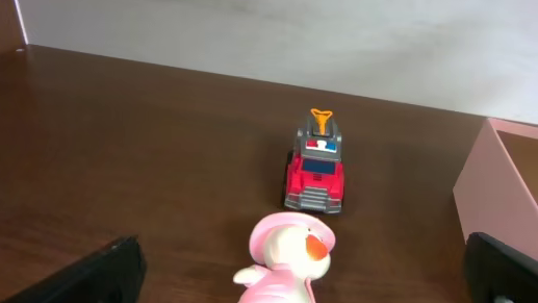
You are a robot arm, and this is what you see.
<question>Is the truck at a distance of less than 430mm from the tips of the gripper fingers?</question>
<answer>yes</answer>
<question>What's the approach-axis offset to the pink-hatted duck toy from the fingertips? I need it in mm.</question>
<answer>roughly 110mm</answer>
<question>Left/right offset of the pink-hatted duck toy with respect to the end effector? I need it in mm.</question>
<answer>9mm left</answer>
